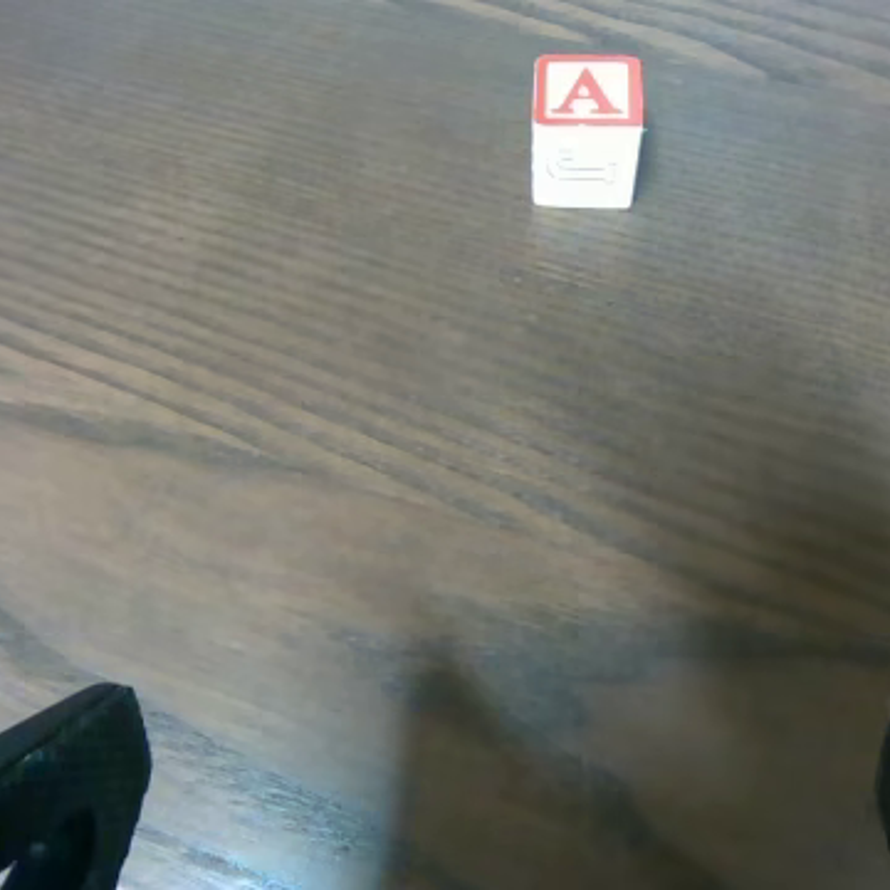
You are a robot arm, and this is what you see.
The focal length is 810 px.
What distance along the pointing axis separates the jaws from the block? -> approximately 16.1 centimetres
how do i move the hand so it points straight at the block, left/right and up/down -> right by 2.3 centimetres / up by 5.3 centimetres
